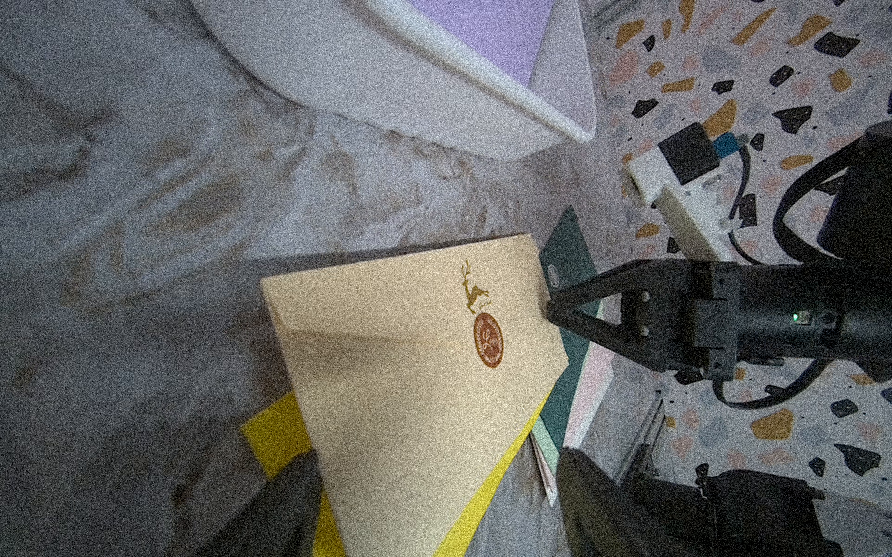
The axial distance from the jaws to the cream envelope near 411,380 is 4.1cm.
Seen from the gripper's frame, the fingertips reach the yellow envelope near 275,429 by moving 5.3cm left, 0.5cm up and 0.9cm forward.
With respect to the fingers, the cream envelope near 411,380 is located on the left.
